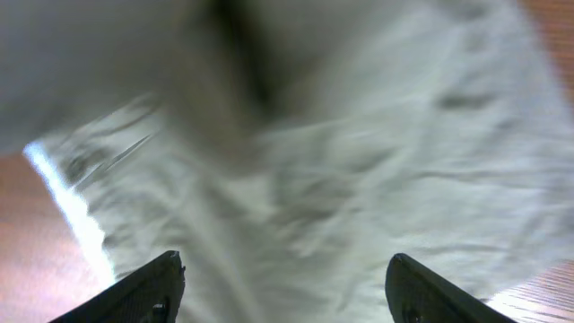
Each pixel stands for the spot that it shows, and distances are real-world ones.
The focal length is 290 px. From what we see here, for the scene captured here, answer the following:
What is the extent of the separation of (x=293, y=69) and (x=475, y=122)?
0.133 m

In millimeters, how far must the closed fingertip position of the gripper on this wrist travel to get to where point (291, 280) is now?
168

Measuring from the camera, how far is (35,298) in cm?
31.0

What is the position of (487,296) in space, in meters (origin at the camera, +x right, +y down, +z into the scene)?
(0.155, 0.104, 0.220)

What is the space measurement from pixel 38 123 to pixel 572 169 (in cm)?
43.0

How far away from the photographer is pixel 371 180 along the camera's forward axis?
0.220 metres

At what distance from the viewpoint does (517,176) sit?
20.1cm

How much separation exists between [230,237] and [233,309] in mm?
71

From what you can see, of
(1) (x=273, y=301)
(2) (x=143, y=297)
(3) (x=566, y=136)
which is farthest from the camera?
(1) (x=273, y=301)

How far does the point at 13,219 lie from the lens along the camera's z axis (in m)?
0.294

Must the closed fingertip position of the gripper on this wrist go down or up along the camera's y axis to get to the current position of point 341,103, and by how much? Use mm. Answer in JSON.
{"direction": "up", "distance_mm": 77}

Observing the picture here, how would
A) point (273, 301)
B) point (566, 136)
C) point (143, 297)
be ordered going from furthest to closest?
point (273, 301) > point (566, 136) > point (143, 297)

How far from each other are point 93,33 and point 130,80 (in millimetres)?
49

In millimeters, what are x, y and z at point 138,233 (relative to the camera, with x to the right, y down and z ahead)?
(-135, 68, 269)

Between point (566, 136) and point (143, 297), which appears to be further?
point (566, 136)

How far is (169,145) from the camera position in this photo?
246 mm

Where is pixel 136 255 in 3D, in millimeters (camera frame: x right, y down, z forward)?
(-140, 90, 274)

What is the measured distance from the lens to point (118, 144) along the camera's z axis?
0.835 ft

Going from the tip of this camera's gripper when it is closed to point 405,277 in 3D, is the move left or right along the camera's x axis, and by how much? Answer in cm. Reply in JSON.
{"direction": "right", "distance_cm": 3.4}

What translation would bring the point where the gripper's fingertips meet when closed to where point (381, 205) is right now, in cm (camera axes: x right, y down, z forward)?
(7.5, 0.0, 12.8)

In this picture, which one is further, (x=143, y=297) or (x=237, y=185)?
(x=237, y=185)

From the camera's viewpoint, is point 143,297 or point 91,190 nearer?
point 143,297

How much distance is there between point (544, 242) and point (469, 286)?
60 mm

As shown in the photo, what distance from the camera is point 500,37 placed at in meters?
0.187

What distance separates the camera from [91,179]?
26.7 centimetres

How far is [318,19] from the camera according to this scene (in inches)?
8.08

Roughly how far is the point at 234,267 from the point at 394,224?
0.460 feet
